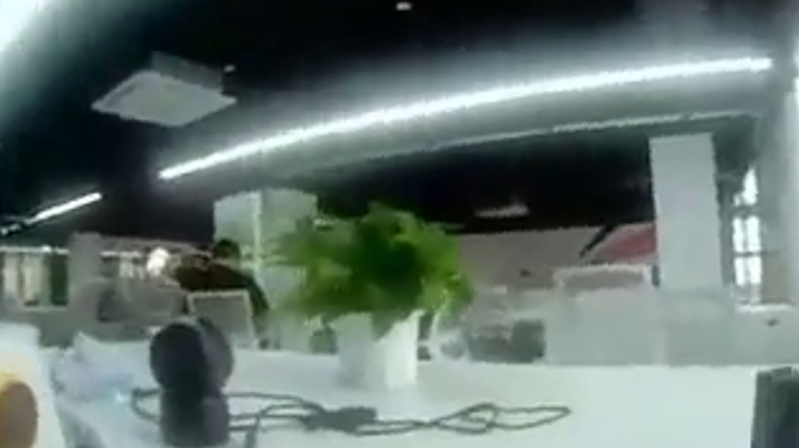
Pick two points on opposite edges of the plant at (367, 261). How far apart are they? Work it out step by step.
Actual span ≈ 19.3 cm
Opposite edges: (353, 220), (390, 326)
Span in the image = √((390 − 353)² + (326 − 220)²) = 112 px
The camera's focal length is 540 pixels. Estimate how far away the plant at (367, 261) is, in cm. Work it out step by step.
Distance from the camera = focal length × actual span ÷ span in the image = 540 × 19.3 ÷ 112 = 93.1 cm
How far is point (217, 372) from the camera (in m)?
0.557
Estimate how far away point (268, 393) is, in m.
0.870
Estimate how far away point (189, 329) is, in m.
0.552
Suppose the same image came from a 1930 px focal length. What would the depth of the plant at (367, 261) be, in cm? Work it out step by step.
Distance from the camera = focal length × actual span ÷ span in the image = 1930 × 19.3 ÷ 112 = 332.6 cm
